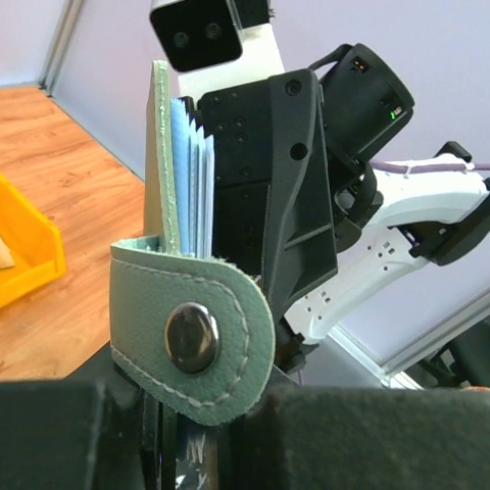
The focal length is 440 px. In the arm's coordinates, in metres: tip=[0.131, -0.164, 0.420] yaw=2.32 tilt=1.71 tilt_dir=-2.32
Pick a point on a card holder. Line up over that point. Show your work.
Card holder: pixel (166, 281)
Spot straight below the gripper: below the image
Error right in the image ~ -0.031 m
Error up in the image ~ -0.048 m (as if seen from straight overhead; perspective puts the point's pixel above the landing spot)
Image right, in the arm's axes = (cos(yaw), sin(yaw)) = (cos(2.32), sin(2.32)) = (-0.681, 0.732)
Image up, in the arm's axes = (-sin(yaw), cos(yaw)) = (-0.732, -0.681)
Move = error right * image right + error up * image up = -0.031 * (-0.681, 0.732) + (-0.048) * (-0.732, -0.681) = (0.056, 0.010) m
Target = tip + move = (0.131, -0.164) + (0.056, 0.010) = (0.187, -0.154) m
Length of the move = sqrt(0.056**2 + 0.010**2) = 0.057 m
Lined up already (within 0.02 m)? 0.057 >= 0.02, so no
